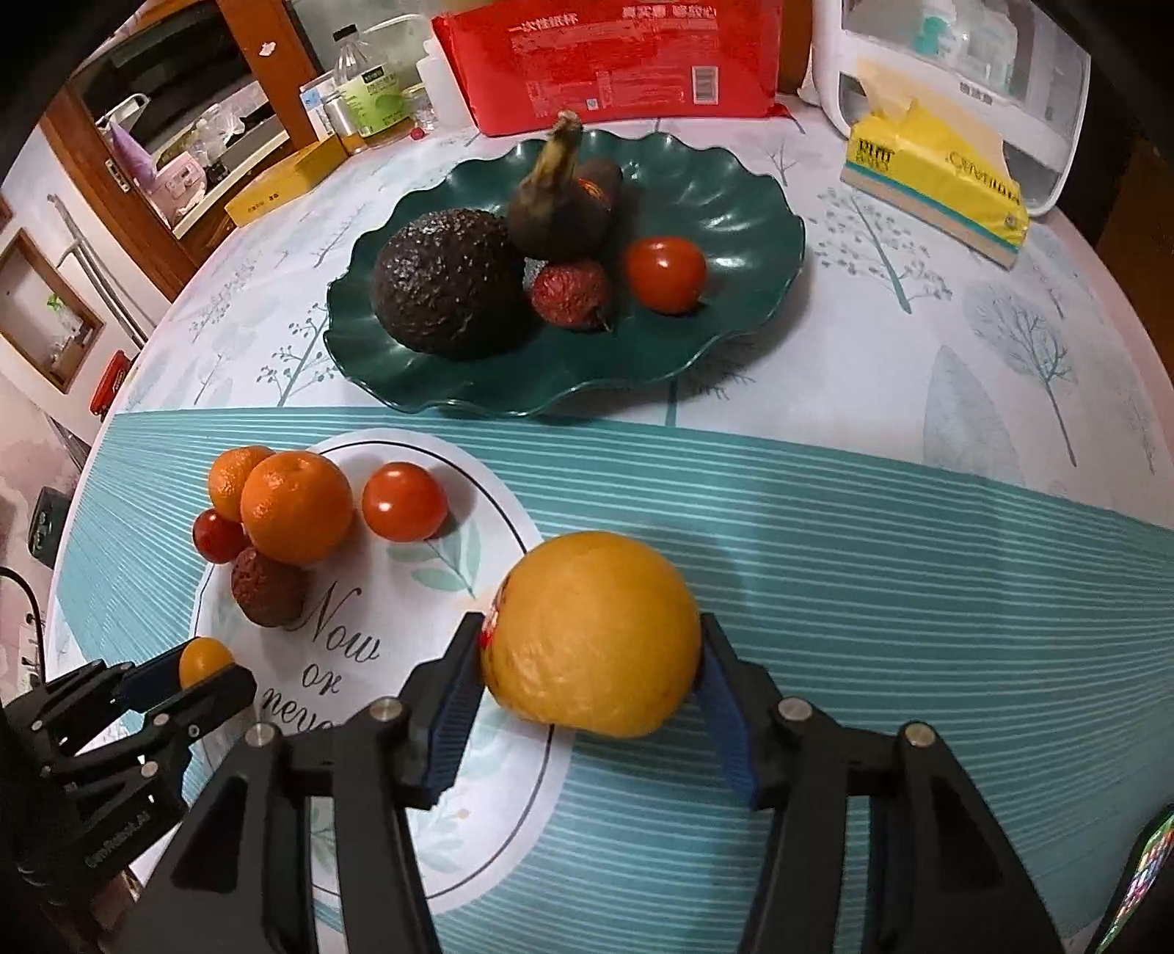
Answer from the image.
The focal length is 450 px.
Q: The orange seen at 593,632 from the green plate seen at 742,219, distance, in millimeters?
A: 206 millimeters.
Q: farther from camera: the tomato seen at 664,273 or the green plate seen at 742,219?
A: The green plate.
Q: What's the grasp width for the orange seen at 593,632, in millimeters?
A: 49 millimeters.
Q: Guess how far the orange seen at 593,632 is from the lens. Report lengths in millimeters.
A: 91 millimeters.
